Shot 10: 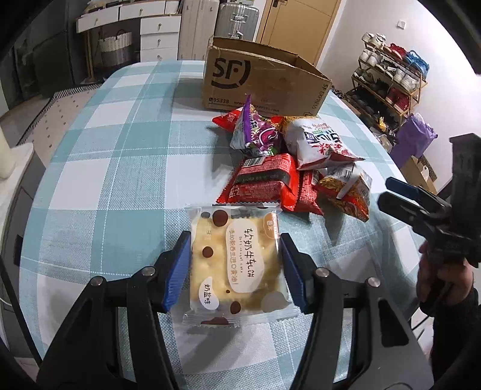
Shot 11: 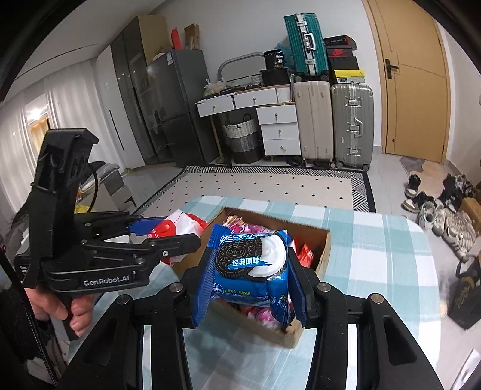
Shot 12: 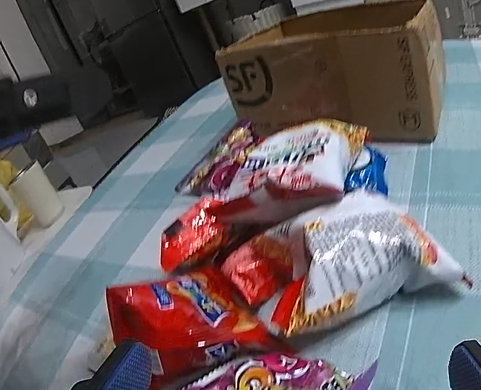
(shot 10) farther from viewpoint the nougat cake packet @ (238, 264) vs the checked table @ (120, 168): checked table
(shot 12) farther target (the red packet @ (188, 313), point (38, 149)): point (38, 149)
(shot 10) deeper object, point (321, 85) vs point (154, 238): point (321, 85)
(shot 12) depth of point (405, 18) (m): 0.339
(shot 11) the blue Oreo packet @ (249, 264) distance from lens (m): 0.097
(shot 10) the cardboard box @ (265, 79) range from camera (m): 0.238
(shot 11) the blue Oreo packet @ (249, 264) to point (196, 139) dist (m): 2.034
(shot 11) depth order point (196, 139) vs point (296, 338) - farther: point (196, 139)
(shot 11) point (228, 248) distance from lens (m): 0.110
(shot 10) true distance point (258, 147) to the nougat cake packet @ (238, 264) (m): 0.126
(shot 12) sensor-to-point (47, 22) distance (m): 2.316
